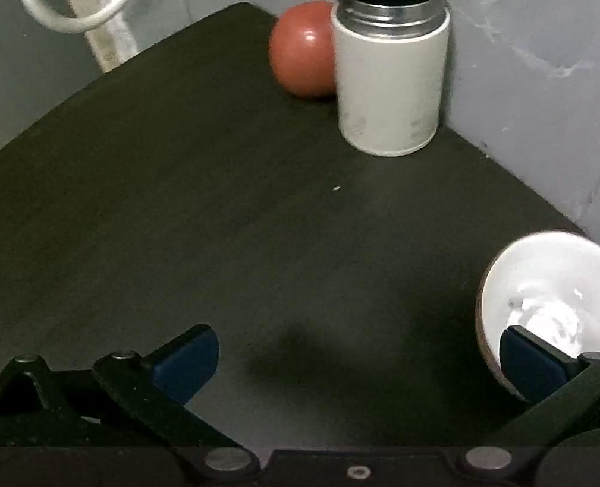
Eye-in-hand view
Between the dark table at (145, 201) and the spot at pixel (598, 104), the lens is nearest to the spot at pixel (598, 104).
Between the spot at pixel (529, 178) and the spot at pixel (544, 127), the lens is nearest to the spot at pixel (544, 127).
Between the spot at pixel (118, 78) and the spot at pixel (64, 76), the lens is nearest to the spot at pixel (118, 78).
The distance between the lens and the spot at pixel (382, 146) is 272mm.
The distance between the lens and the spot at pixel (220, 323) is 237mm.
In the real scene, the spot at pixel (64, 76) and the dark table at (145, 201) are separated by 828mm, point to point.
